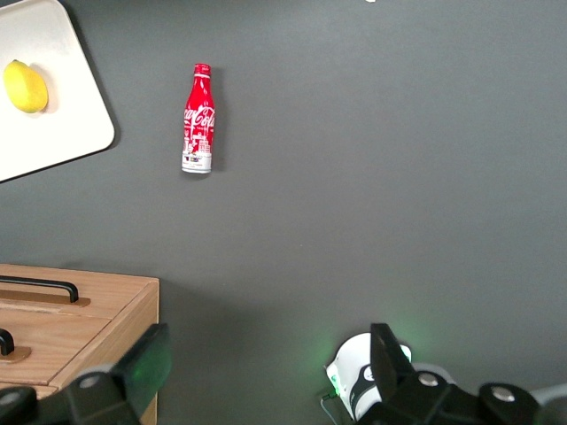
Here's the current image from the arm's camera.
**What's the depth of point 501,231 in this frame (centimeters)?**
It's roughly 70cm from the lens.

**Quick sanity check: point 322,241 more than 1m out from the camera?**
nope

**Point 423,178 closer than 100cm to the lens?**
yep

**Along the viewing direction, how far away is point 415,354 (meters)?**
Roughly 0.76m from the viewpoint.

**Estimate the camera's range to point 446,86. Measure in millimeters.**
Depth: 638mm.

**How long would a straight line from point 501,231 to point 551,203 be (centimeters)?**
They're about 11cm apart.

